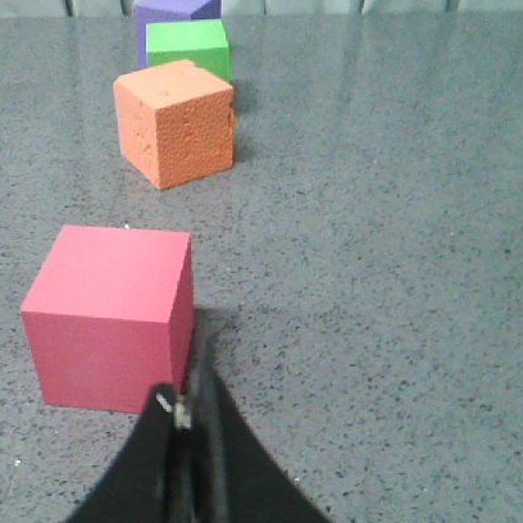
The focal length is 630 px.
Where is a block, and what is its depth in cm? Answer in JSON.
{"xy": [108, 309], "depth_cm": 25.4}
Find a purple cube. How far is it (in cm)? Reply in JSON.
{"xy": [173, 3], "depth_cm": 56.3}
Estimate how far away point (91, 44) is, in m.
0.663
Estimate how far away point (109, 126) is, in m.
0.514
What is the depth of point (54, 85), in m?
0.583
